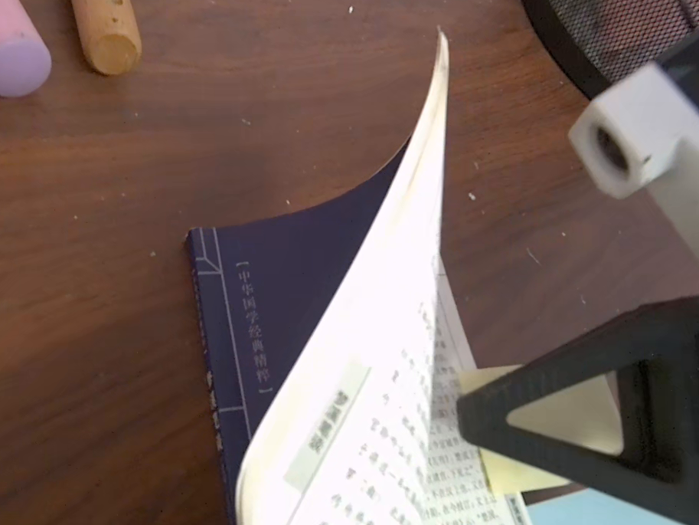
(1) Can you tell how far the spot at (571, 284) is from the camera? Use centimeters. No need to be exact. Don't use digits.
Solution: Thirty-three centimetres
(2) Which is farther out, the spot at (676, 444) or the spot at (387, 326)?
Solution: The spot at (676, 444)
(3) depth from camera for the spot at (370, 34)
Use centimeters. No need to be exact. Don't use digits.
Solution: Thirty-three centimetres
(4) How far does the camera sit from the spot at (675, 193)? Use centimeters. No need to be exact. Don't use digits.
Solution: Nineteen centimetres
